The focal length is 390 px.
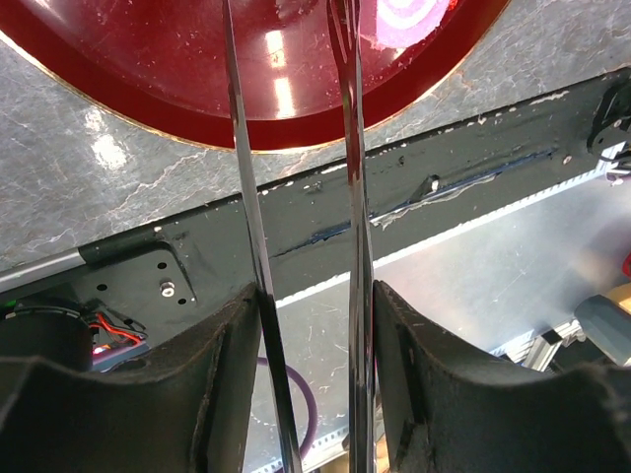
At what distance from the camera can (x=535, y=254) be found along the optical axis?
504mm

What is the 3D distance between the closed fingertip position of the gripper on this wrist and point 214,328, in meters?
0.059

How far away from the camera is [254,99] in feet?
0.740

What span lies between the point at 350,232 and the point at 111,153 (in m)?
0.188

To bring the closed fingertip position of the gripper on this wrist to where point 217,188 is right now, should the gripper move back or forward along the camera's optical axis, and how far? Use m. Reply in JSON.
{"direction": "forward", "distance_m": 0.107}

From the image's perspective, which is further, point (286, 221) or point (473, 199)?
point (473, 199)

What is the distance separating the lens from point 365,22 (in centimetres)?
19.8

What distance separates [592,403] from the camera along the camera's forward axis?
0.034 m

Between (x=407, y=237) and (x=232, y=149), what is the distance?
0.208 m

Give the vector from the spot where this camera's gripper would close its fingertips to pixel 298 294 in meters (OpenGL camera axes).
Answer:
(-0.019, -0.032, -0.204)

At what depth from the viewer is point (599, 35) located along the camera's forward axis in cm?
31.5

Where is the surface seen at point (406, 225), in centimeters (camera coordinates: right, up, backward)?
(7.8, 1.2, -35.5)

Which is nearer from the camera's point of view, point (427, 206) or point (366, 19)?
point (366, 19)

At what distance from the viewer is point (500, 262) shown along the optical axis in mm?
478

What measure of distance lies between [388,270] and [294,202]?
0.147 m

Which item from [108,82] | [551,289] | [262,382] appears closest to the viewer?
[108,82]

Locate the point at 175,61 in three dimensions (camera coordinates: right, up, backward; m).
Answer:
(-0.075, 0.090, -0.196)

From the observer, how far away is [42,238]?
22.9 cm

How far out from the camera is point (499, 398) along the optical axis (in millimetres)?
48

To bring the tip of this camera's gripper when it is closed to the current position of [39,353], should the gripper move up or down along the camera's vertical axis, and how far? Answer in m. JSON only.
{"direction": "down", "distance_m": 0.045}

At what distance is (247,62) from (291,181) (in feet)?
0.291

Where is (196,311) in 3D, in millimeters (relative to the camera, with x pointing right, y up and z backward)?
(-101, -60, -311)

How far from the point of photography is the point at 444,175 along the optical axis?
33.8cm

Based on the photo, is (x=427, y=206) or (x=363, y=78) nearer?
(x=363, y=78)

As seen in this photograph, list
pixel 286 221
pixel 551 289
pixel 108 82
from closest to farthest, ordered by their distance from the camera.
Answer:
pixel 108 82 → pixel 286 221 → pixel 551 289

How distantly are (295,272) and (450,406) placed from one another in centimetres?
27.5

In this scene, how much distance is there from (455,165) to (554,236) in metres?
0.253
